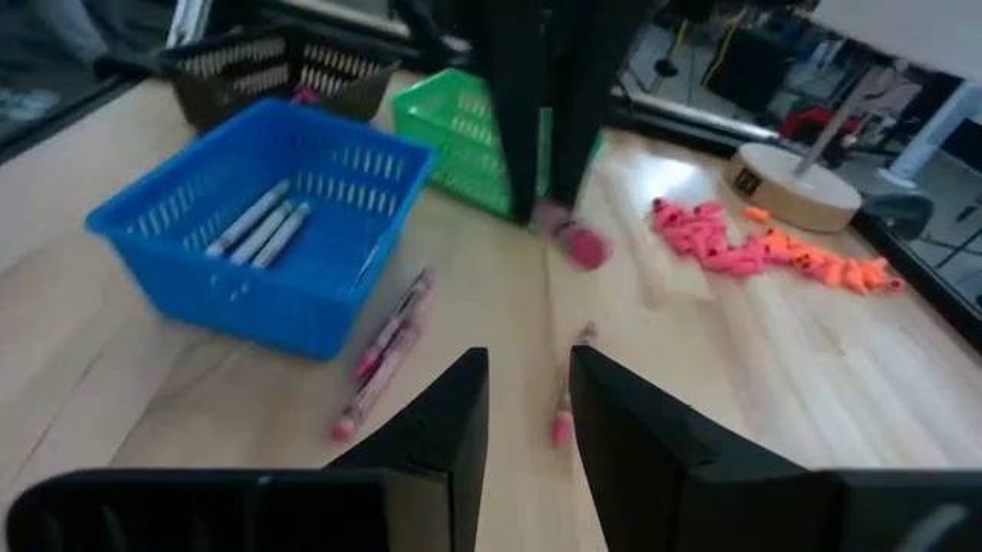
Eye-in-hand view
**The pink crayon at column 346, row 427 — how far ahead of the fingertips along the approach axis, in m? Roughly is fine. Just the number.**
0.08

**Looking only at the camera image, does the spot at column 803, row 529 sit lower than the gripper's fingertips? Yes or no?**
Yes

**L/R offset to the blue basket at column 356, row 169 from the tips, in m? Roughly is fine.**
left: 0.10

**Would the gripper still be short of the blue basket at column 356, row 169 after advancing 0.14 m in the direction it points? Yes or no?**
Yes

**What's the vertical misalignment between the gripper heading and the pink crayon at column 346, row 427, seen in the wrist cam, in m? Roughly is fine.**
down: 0.08

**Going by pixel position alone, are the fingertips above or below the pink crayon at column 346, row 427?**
Above

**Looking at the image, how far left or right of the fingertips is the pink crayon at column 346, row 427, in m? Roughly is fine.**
left: 0.07

